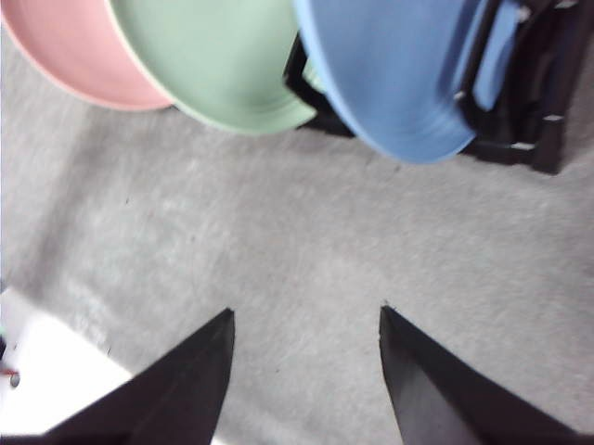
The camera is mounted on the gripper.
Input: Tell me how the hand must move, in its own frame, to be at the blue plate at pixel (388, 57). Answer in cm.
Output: The fingertips will meet the blue plate at pixel (388, 57) after a gripper-frame move of 4.6 cm right, 7.2 cm up and 14.5 cm forward.
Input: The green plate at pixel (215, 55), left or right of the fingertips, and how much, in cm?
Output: Just about 6.7 cm left.
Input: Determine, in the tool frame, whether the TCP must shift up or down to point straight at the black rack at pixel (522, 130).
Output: To aim directly at the black rack at pixel (522, 130), the end effector must shift, in its own frame, up.
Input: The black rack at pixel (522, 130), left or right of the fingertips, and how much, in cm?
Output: Just about 13.7 cm right.
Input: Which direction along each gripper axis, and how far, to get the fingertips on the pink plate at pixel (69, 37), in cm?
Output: Go 22.2 cm left, 9.1 cm up and 32.7 cm forward.
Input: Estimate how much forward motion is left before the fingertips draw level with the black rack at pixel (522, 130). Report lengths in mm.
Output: 163 mm.
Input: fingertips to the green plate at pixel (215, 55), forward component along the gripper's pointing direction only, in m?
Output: Approximately 0.234 m.
